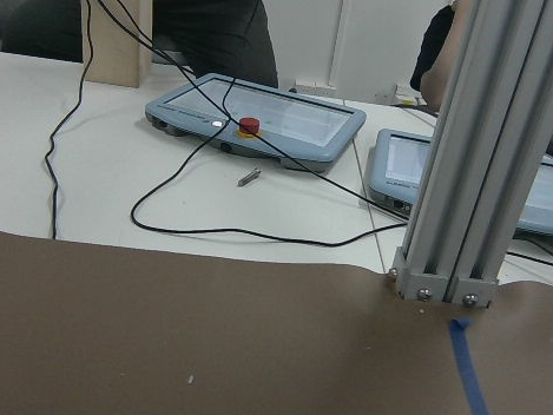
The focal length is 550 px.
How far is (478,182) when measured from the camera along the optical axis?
0.325 meters

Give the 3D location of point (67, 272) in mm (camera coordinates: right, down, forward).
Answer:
(-137, 43, 372)

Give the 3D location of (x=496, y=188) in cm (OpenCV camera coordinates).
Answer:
(13.4, -1.2, 32.5)

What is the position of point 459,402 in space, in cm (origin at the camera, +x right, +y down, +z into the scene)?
(10.5, 11.2, 31.3)

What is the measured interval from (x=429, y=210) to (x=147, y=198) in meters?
0.407

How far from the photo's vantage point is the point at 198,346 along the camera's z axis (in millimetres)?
330

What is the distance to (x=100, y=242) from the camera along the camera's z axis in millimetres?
584

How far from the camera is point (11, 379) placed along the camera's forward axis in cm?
29.8

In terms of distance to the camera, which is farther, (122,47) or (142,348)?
(122,47)

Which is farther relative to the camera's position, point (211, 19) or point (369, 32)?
point (369, 32)

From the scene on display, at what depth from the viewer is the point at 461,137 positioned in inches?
12.50

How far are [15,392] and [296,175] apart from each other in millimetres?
512

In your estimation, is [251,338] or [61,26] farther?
[61,26]

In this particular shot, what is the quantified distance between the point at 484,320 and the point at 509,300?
34 millimetres

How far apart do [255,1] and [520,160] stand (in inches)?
41.77

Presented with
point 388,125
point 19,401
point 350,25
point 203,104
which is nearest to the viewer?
point 19,401

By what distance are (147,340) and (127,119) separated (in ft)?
1.900

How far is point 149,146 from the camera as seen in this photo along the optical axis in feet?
2.554

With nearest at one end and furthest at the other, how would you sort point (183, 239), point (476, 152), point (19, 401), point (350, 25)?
point (19, 401), point (476, 152), point (183, 239), point (350, 25)

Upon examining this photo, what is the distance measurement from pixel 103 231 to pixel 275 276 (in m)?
0.278

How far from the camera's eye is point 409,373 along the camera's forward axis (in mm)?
328

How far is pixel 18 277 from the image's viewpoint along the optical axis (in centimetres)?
36.3

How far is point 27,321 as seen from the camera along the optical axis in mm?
333
